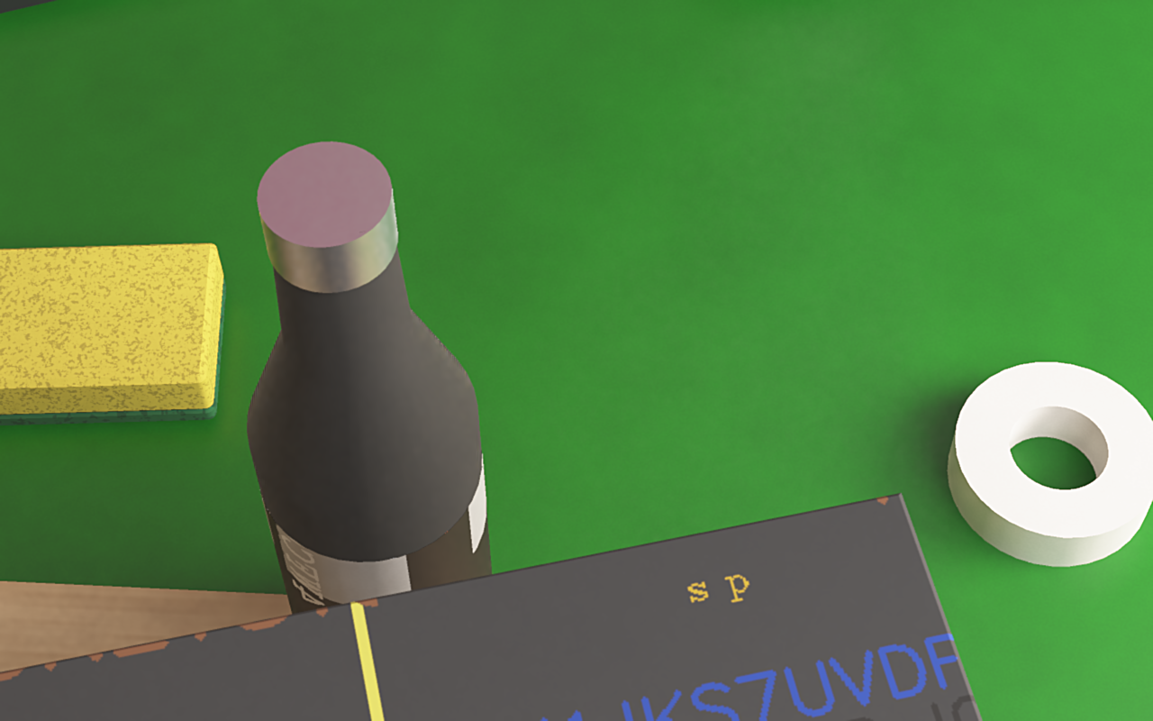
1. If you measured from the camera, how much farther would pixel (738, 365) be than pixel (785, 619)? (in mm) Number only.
371
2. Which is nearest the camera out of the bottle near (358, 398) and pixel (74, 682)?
pixel (74, 682)
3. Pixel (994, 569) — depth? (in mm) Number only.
678
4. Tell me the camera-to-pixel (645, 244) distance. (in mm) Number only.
751
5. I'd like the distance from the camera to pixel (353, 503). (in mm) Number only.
527
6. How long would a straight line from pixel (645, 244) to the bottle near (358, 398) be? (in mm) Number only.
260
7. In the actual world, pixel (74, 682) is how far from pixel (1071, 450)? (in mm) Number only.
434
